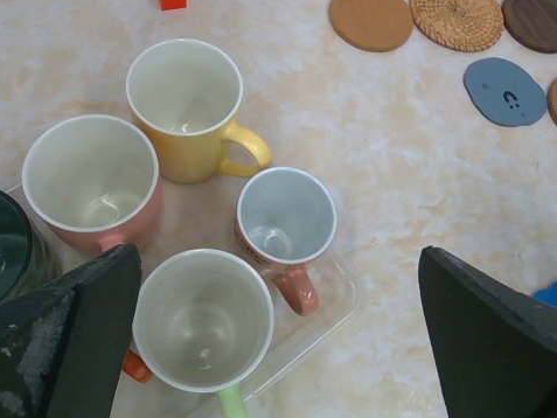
nearer item, the spot at pixel (479, 317) vs the spot at pixel (227, 0): The spot at pixel (479, 317)
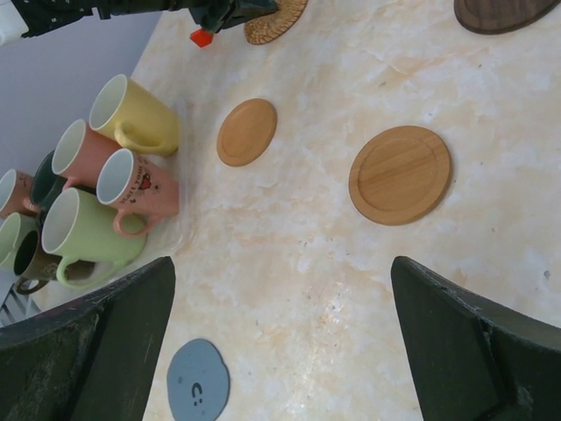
nearer item, the spot at pixel (294, 80) vs the spot at pixel (529, 193): The spot at pixel (529, 193)
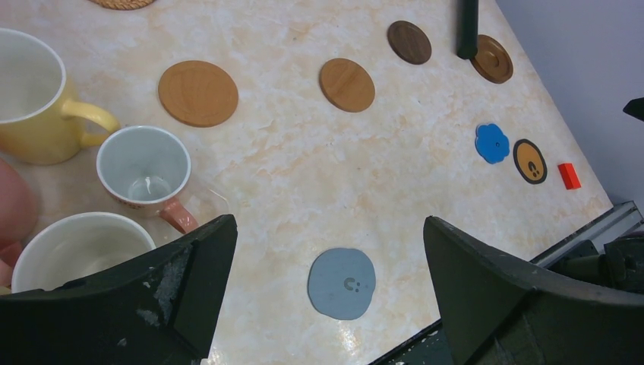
nearer item, the spot at pixel (244, 172) vs the spot at pixel (184, 315): The spot at pixel (184, 315)
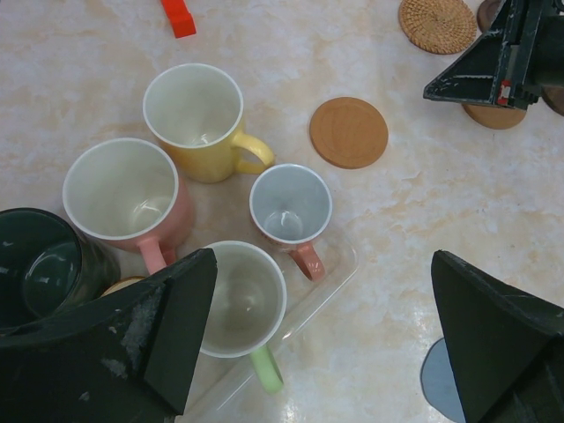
nearer item, the spot at pixel (190, 282) vs the spot at pixel (197, 217): The spot at pixel (190, 282)
